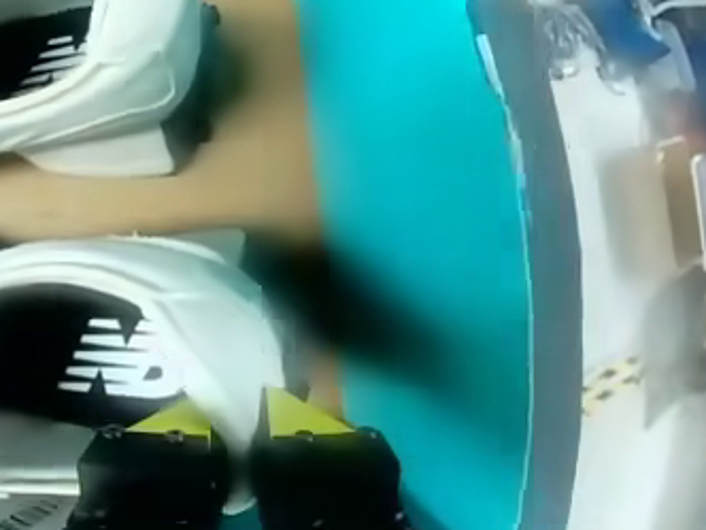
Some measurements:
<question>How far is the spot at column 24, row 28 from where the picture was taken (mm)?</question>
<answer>It's about 134 millimetres away.</answer>
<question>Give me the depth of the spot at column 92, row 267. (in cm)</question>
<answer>The spot at column 92, row 267 sits about 9.8 centimetres away.</answer>
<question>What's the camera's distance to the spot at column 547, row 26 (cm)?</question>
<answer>Estimated at 129.1 centimetres.</answer>
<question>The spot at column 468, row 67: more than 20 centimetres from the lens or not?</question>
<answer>No.</answer>
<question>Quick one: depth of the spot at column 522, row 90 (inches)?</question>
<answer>Estimated at 11.5 inches.</answer>
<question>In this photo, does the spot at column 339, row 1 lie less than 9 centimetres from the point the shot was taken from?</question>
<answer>No.</answer>
